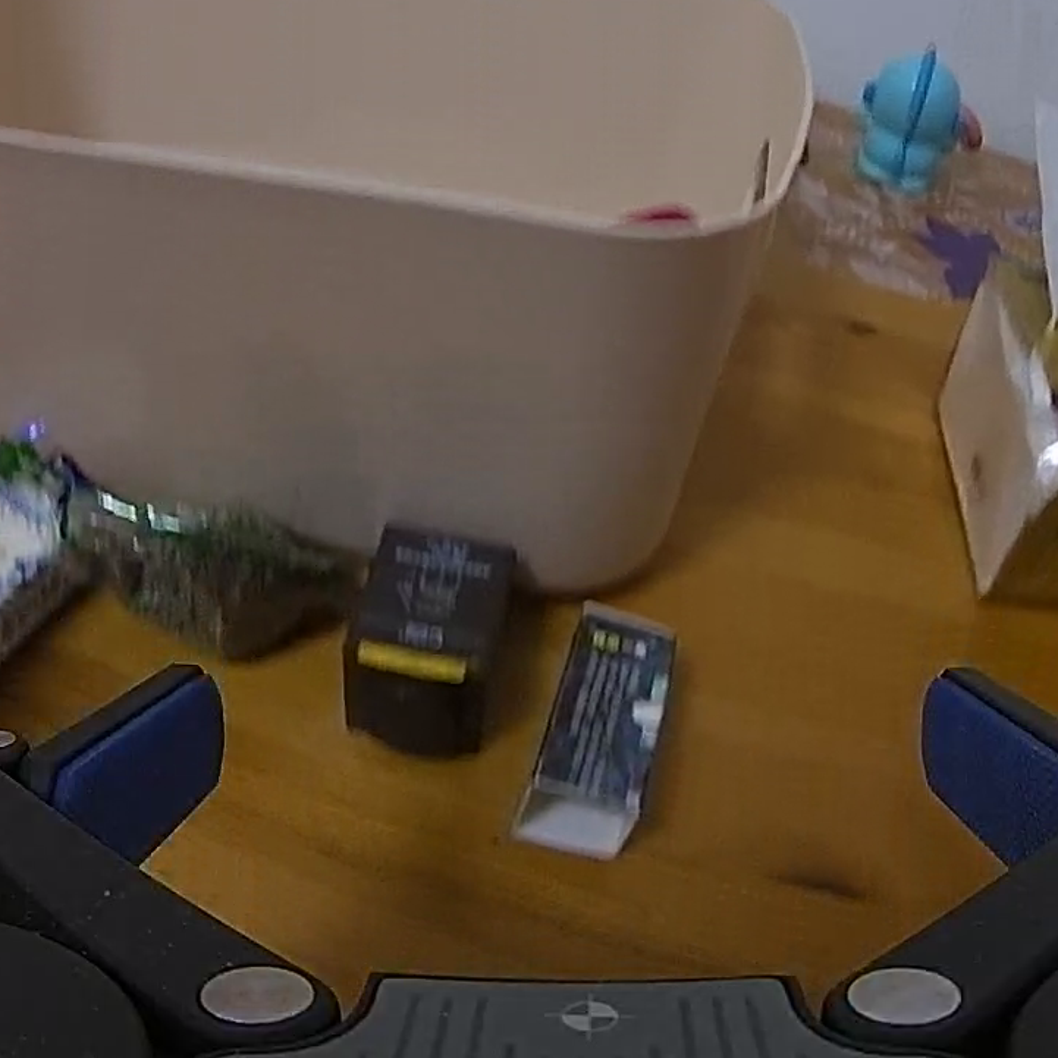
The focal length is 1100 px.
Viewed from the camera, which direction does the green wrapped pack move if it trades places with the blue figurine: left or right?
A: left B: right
B
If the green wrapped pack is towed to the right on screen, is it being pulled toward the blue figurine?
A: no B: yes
B
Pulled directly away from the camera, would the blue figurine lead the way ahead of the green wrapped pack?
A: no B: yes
B
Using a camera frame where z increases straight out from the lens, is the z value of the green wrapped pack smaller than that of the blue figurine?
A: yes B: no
A
